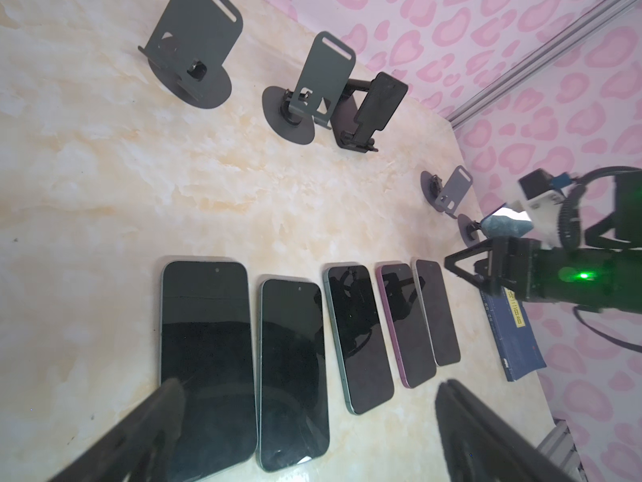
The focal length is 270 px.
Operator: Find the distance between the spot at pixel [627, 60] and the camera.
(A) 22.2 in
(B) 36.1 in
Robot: A
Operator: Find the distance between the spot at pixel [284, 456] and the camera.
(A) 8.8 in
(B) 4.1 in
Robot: A
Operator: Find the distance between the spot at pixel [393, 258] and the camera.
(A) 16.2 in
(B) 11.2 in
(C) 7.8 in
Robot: A
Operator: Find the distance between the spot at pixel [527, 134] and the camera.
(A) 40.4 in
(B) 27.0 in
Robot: B
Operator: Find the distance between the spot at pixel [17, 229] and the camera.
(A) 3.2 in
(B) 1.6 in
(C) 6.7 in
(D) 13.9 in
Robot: C
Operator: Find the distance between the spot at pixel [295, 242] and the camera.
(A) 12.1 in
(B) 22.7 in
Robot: A
